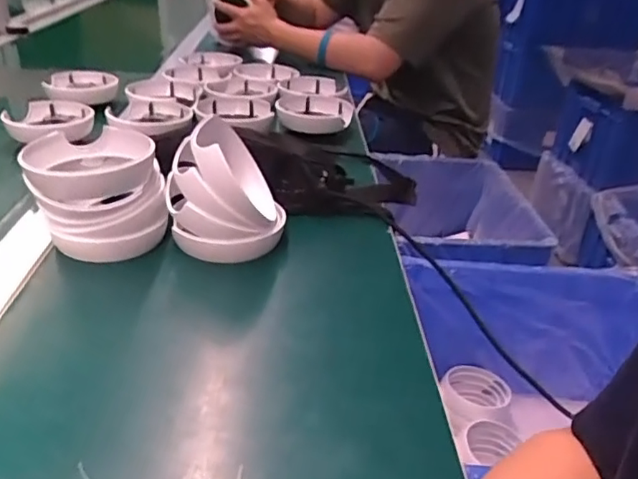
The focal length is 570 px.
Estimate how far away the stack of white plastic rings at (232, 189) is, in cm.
55.0
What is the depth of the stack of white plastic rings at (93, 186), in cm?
55.9
